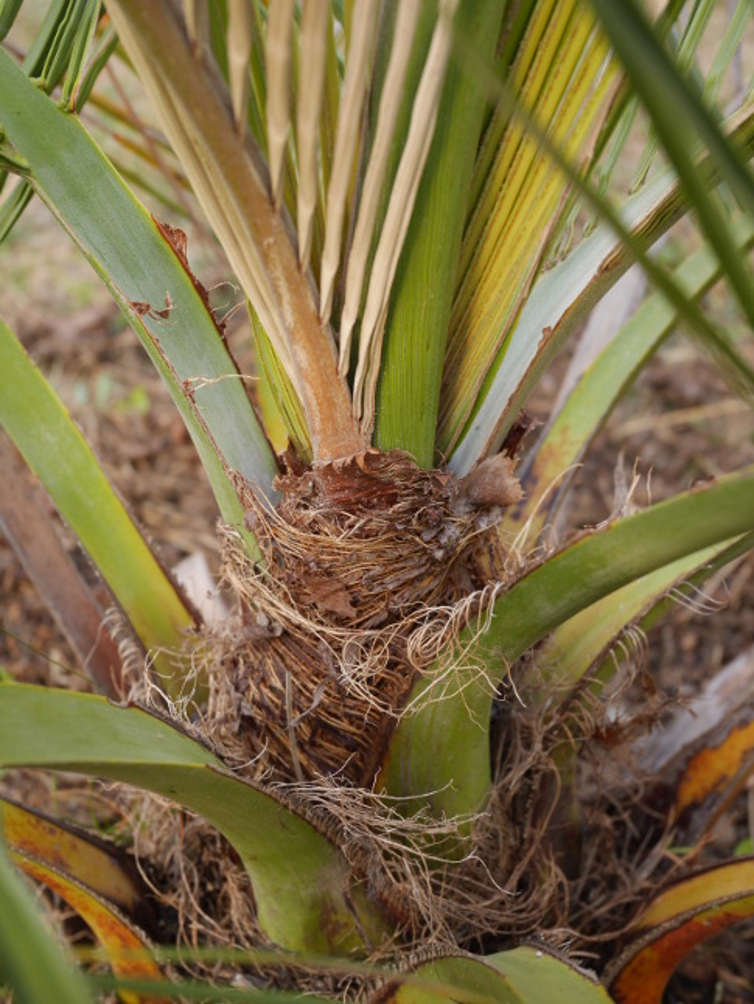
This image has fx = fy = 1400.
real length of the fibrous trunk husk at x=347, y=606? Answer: It comes to about 20.0 cm.
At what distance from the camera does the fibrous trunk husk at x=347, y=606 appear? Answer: About 70.2 cm.
